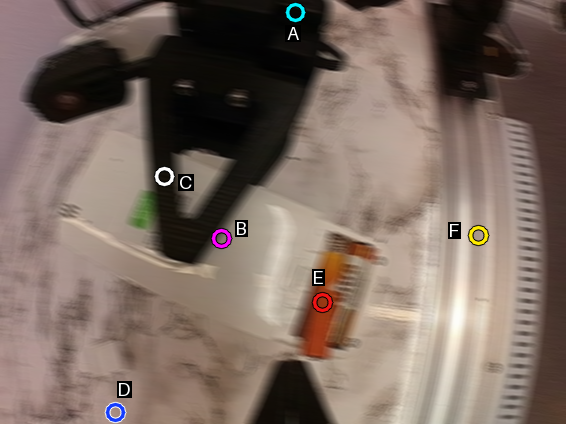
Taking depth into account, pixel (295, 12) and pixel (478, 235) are 26.2 cm apart.
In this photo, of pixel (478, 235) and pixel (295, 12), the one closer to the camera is pixel (295, 12).
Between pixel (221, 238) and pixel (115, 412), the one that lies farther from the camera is pixel (115, 412).
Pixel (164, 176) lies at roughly 10.1 cm from the camera.
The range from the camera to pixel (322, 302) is 10.8 cm.
